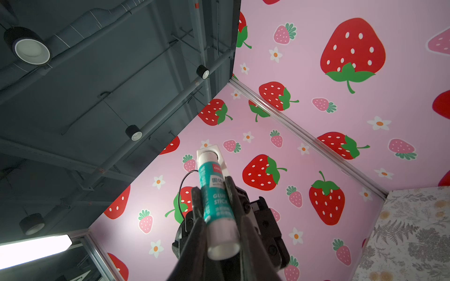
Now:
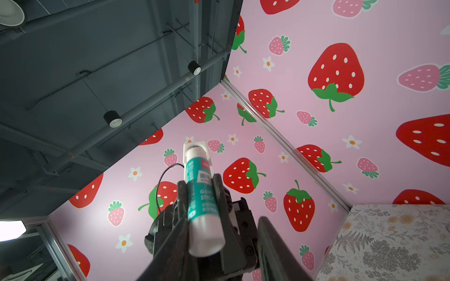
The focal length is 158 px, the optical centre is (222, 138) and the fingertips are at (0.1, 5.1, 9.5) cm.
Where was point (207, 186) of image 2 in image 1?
[220, 190]
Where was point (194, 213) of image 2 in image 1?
[209, 218]
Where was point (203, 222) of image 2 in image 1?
[218, 226]
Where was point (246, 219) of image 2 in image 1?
[266, 218]
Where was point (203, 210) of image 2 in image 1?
[217, 214]
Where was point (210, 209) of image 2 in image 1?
[224, 213]
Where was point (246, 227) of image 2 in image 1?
[267, 226]
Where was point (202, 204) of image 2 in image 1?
[216, 208]
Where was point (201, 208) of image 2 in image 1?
[216, 212]
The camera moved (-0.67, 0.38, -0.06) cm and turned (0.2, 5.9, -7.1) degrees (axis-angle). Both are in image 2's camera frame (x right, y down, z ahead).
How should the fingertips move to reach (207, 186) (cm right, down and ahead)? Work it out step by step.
Match in image 1: (220, 190)
Lens distortion: small
Without the rotation = (220, 190) rotated by (-0.2, -5.9, 7.1) degrees = (197, 189)
Shift in x = 197 - 207 = -10 px
Pixels from centre = 197 - 222 = -25 px
Depth = (focal length · move right - pixels from centre · move ahead) / shift = (158 · (-0.67) - (-25) · (-0.06)) / (-10) = (-105.86 - 1.5) / (-10) = -107.36 / (-10) = 10.7 cm
Right of the camera ≈ -1.0 cm
Down from the camera ≈ 3.1 cm
From the fingertips = (right, down, depth) - fingertips = (-1.0, 3.1, 10.7) - (0.1, 5.1, 9.5) = (-1.1, -2.0, 1.2) cm
Between the fingers? no
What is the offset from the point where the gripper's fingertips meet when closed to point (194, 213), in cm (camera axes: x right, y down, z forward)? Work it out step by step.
Match in image 1: (209, 218)
Lens distortion: small
Without the rotation = (209, 218) rotated by (-0.2, -5.9, 7.1) degrees = (182, 217)
Shift in x = 182 - 194 = -12 px
Pixels from centre = 182 - 222 = -40 px
Depth = (focal length · move right - pixels from centre · move ahead) / shift = (158 · (-0.67) - (-40) · (-0.06)) / (-12) = (-105.86 - 2.4) / (-12) = -108.26 / (-12) = 9.0 cm
Right of the camera ≈ -1.6 cm
Down from the camera ≈ 4.1 cm
From the fingertips = (right, down, depth) - fingertips = (-1.6, 4.1, 9.0) - (0.1, 5.1, 9.5) = (-1.7, -1.0, -0.5) cm
Between the fingers? maybe
